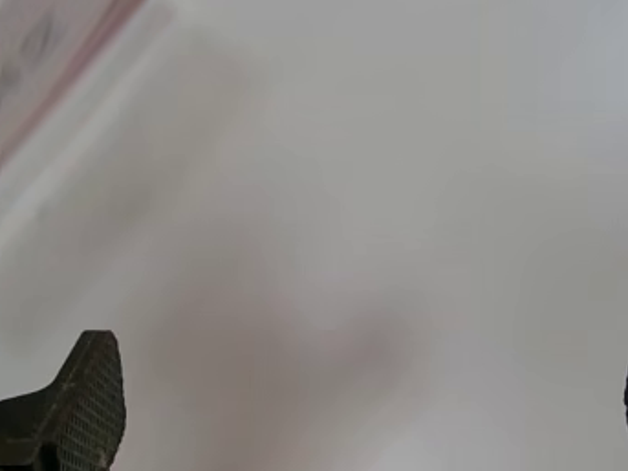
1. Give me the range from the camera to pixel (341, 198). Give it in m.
0.338
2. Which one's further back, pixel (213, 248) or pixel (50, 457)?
pixel (213, 248)
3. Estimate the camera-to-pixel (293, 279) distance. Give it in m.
0.330
